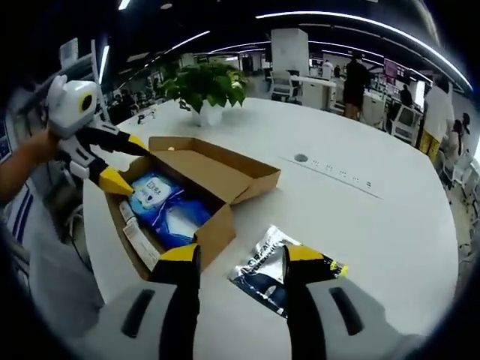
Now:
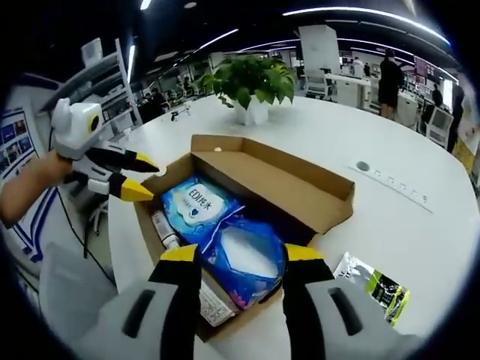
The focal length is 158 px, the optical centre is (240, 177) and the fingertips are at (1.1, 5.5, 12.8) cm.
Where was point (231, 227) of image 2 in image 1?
[173, 206]
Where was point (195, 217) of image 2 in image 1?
[150, 201]
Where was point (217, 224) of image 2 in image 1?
[163, 204]
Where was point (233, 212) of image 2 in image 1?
[175, 194]
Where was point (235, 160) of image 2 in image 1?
[183, 156]
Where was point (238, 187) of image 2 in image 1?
[180, 176]
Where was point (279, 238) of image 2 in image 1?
[204, 210]
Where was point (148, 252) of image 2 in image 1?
[116, 235]
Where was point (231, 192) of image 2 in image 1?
[176, 181]
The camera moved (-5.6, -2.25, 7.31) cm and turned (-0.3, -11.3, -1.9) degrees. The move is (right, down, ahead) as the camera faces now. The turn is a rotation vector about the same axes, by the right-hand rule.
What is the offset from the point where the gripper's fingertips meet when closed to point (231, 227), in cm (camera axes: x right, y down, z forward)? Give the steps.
In image 1: (173, 206)
Lens distortion: small
With the camera's turn undone = (173, 206) rotated by (0.3, 11.3, 1.9) degrees = (207, 202)
Disparity in y = 202 - 227 = -25 px
Pixels from centre = 202 - 177 = 25 px
Depth = (focal length * move down - pixels from centre * move ahead) / disparity = (158 * (-2.25) - 25 * 7.31) / (-25) = (-355.5 - 182.75) / (-25) = -538.25 / (-25) = 21.5 cm
Right of the camera: about -1.3 cm
Down from the camera: about 7.1 cm
Offset = (right, down, depth) - fingertips = (-1.3, 7.1, 21.5) - (1.1, 5.5, 12.8) = (-2.4, 1.6, 8.7) cm
Is that point where the fingertips would close? no
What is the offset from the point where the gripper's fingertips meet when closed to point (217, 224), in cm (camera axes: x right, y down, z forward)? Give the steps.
In image 1: (163, 204)
Lens distortion: small
With the camera's turn undone = (163, 204) rotated by (0.3, 11.3, 1.9) degrees = (198, 199)
Disparity in y = 199 - 224 = -25 px
Pixels from centre = 199 - 177 = 22 px
Depth = (focal length * move down - pixels from centre * move ahead) / disparity = (158 * (-2.25) - 22 * 7.31) / (-25) = (-355.5 - 160.82) / (-25) = -516.32 / (-25) = 20.7 cm
Right of the camera: about -3.1 cm
Down from the camera: about 6.4 cm
Offset = (right, down, depth) - fingertips = (-3.1, 6.4, 20.7) - (1.1, 5.5, 12.8) = (-4.2, 0.9, 7.9) cm
Is that point where the fingertips would close? no
